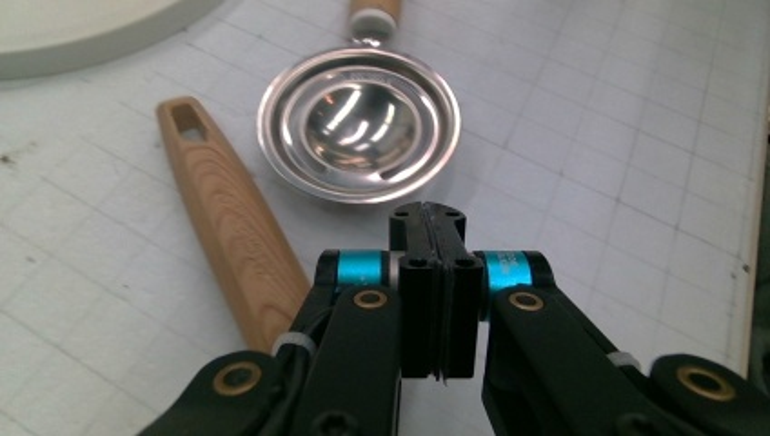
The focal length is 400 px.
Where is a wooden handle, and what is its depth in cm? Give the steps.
Pixel: (255, 266)
Endpoints: (198, 235), (266, 204)
Apparent size = sqrt((266 - 198)^2 + (235 - 204)^2) = 75 px
Physical size: about 2.3 cm
Depth = focal length * physical size / apparent size = 400 * 2.3 / 75 = 12.3 cm
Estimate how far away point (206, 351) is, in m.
0.121
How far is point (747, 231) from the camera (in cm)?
15.2
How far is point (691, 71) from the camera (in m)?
0.187
